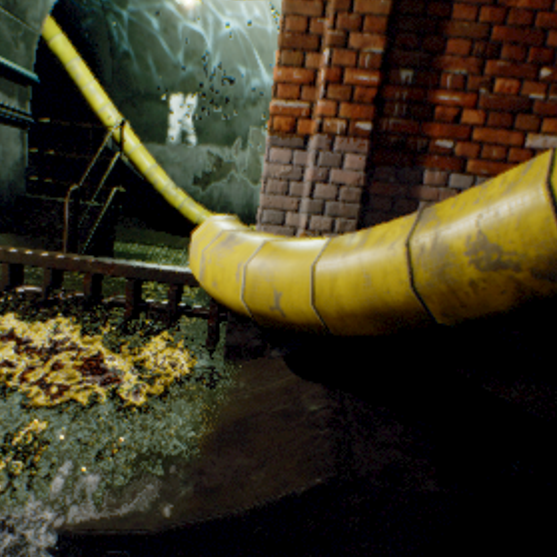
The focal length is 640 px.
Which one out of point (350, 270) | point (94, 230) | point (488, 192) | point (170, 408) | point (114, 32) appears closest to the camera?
point (488, 192)

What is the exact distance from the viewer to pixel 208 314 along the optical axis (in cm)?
453

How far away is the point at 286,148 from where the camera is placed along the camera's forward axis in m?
4.13

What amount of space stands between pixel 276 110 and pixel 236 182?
9.49 meters

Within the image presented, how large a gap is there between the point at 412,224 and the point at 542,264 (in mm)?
483

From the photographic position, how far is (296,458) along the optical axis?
2.12m

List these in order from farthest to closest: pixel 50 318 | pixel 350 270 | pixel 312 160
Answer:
pixel 50 318 > pixel 312 160 > pixel 350 270

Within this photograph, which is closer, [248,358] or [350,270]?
[350,270]

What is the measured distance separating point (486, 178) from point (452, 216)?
220cm

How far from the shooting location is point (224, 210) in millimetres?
13683

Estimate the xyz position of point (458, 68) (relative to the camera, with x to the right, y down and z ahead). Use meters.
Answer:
(1.04, -1.19, 4.00)

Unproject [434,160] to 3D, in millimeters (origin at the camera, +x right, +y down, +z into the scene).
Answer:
(929, -681, 4048)

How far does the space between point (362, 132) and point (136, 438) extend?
2248 millimetres

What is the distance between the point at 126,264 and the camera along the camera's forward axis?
4.44 meters

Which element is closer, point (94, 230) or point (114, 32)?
point (94, 230)

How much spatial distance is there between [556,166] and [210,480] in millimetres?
1459

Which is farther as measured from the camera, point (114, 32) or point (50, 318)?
point (114, 32)

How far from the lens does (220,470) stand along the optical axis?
227 centimetres

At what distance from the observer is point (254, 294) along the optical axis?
2759mm

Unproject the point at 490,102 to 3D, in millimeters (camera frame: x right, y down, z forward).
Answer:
(1232, -1000, 4006)

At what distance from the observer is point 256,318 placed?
286 cm

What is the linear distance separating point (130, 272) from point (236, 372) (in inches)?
44.5

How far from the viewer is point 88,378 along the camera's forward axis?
4149 mm
